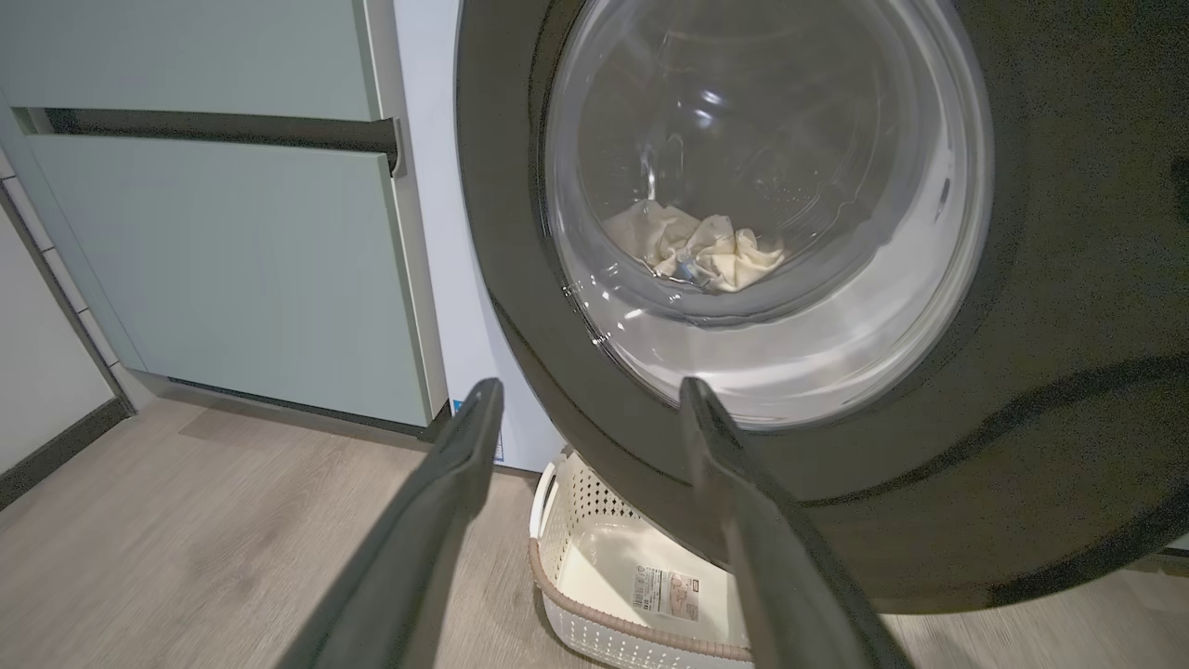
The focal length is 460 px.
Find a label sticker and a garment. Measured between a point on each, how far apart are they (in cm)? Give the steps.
Label sticker: pixel (666, 588), depth ≈ 55.7 cm
Garment: pixel (708, 254), depth ≈ 53.3 cm
Difference in the image plane ≈ 40.9 cm
Depth difference = 55.7 − 53.3 = 2.4 cm
Total distance = √(difference in the image plane² + depth difference²) = √(40.9² + 2.4²) = 41.0 cm
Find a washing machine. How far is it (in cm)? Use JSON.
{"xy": [931, 145], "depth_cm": 35.9}
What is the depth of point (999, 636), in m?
0.53
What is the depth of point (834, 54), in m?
0.34
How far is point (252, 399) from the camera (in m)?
0.78
